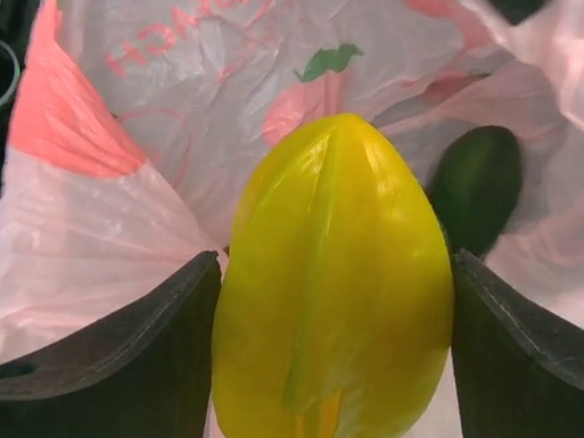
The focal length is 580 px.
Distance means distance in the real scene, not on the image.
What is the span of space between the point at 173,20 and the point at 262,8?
0.128ft

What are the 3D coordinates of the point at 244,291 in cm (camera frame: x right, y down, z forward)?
(-1.0, 1.5, 12.4)

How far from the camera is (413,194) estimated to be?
12.5cm

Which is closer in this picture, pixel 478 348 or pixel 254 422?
pixel 478 348

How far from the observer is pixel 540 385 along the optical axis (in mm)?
75

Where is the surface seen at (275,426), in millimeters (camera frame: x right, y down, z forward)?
(-3, 46, 132)

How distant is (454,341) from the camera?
0.429 feet

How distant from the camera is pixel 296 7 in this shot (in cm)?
26.2

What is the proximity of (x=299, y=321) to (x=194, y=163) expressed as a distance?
7.58 inches

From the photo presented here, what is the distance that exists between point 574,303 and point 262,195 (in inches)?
7.29

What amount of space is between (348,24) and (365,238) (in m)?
0.195

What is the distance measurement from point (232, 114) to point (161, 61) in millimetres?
48

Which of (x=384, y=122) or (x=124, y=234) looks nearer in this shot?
(x=124, y=234)

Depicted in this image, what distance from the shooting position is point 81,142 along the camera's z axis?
0.683 ft

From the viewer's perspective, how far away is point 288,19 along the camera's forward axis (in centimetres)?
26.7

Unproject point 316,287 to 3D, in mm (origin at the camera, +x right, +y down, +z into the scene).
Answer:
(5, 14, 119)

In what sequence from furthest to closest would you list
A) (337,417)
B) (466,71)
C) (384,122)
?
(384,122) → (466,71) → (337,417)

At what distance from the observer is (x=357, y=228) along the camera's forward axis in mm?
120

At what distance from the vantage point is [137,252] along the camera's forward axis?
21.2cm

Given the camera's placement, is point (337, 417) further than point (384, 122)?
No

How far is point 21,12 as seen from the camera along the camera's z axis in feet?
1.617

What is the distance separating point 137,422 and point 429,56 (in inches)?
11.77

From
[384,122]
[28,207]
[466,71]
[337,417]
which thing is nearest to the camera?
[337,417]
